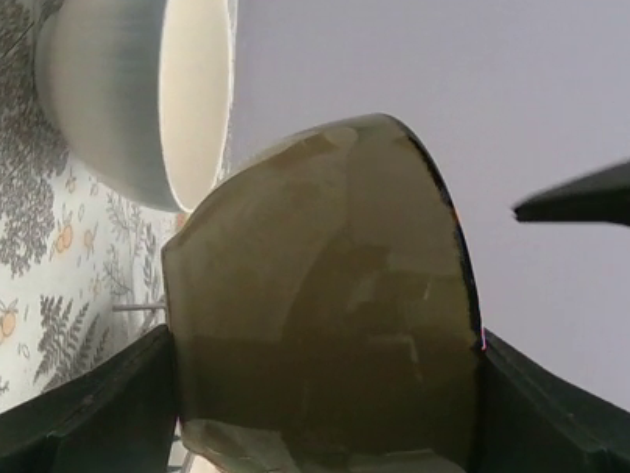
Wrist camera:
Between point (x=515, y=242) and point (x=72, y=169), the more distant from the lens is point (x=515, y=242).
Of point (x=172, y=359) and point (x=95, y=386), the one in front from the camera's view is point (x=95, y=386).
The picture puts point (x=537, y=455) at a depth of 0.089m.
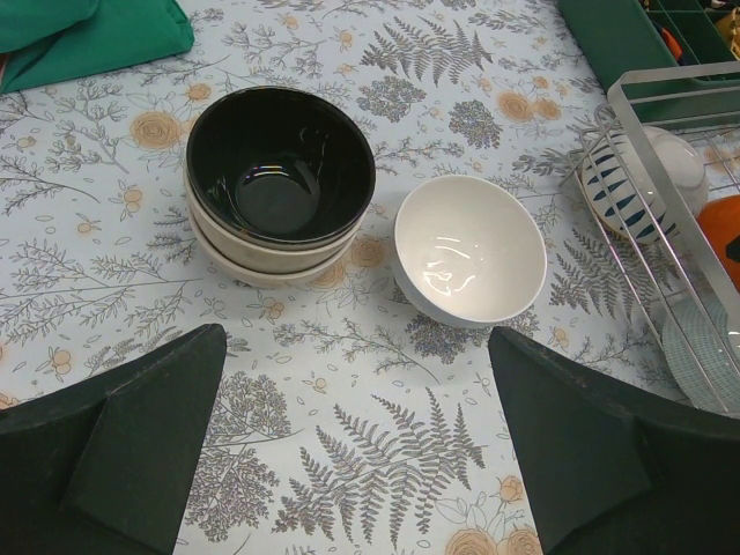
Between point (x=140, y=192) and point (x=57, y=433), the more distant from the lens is point (x=140, y=192).
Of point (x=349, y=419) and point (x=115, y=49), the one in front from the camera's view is point (x=349, y=419).
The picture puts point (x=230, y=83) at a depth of 0.412m.
